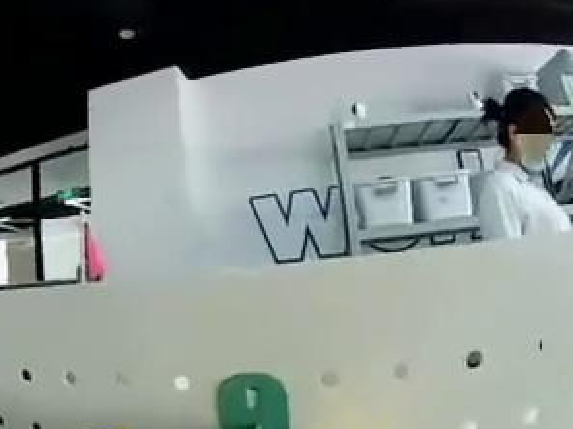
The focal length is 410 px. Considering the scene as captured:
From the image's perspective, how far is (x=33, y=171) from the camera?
344.1 cm

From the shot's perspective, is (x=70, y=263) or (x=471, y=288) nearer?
(x=471, y=288)

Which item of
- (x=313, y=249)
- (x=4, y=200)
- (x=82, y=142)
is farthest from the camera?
(x=4, y=200)

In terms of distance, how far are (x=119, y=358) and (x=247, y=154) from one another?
265.0cm

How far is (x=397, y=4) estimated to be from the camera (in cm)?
236.0

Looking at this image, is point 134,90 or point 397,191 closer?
point 397,191

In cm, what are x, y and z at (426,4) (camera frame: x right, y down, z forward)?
(97.0, -136.8, 235.1)

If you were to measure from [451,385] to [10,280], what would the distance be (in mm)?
4339

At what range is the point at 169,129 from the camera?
8.585 ft

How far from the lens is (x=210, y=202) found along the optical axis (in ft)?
8.98

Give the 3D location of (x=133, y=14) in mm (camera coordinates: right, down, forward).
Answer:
(-895, -1274, 2222)

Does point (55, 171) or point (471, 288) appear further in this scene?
point (55, 171)

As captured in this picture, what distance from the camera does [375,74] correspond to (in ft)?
8.81

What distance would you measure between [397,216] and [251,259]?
3.460 feet

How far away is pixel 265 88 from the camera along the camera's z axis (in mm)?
2781

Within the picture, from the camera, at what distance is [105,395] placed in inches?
5.43

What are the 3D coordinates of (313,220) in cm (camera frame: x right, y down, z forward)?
(17.5, 3.6, 263.4)

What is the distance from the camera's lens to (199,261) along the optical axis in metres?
2.53

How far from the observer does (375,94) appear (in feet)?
8.76

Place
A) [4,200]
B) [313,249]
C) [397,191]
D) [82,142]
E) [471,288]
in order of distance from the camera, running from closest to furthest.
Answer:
[471,288]
[397,191]
[313,249]
[82,142]
[4,200]

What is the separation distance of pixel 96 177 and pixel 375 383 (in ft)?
9.44

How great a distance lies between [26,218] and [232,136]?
233.5 cm

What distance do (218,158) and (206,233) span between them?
52.9cm
